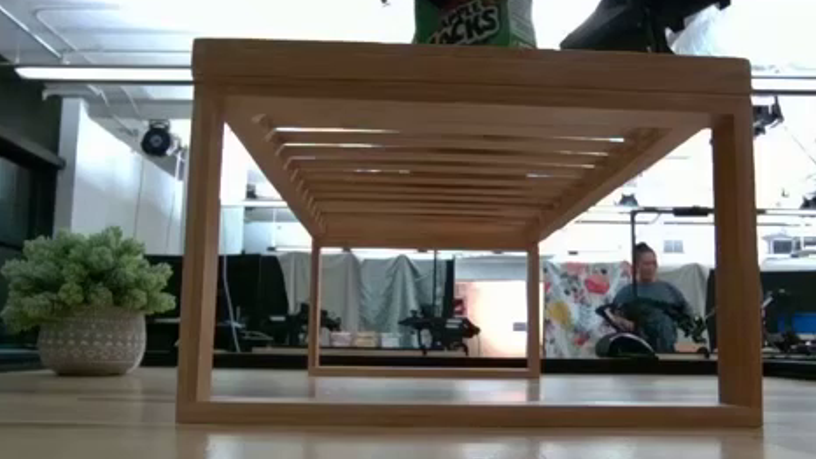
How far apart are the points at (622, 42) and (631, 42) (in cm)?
0.8
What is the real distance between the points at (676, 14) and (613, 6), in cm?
5.6
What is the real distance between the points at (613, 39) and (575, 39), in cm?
3.5
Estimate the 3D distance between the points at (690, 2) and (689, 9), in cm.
0.7
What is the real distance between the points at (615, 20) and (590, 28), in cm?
2.3
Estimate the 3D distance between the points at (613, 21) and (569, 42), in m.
0.042
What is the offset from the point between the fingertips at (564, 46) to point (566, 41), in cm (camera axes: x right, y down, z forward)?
0.0, -0.3, -0.6
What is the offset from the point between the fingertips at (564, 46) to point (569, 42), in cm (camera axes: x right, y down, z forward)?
0.2, 0.1, -1.0
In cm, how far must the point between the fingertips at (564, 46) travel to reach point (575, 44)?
1.2
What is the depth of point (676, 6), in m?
0.508
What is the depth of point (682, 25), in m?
0.523
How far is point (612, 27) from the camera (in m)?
0.523
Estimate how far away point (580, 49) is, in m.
0.550
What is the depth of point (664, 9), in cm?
54.6
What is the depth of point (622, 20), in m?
0.516
